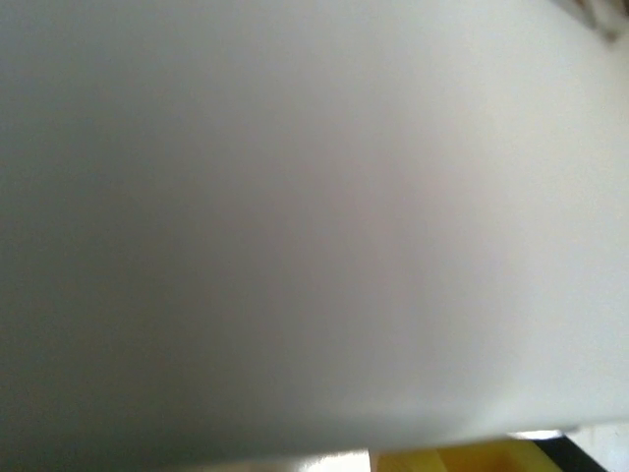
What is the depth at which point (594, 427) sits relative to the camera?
16.2 centimetres

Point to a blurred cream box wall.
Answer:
(314,216)

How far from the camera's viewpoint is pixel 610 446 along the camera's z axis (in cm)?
16.7
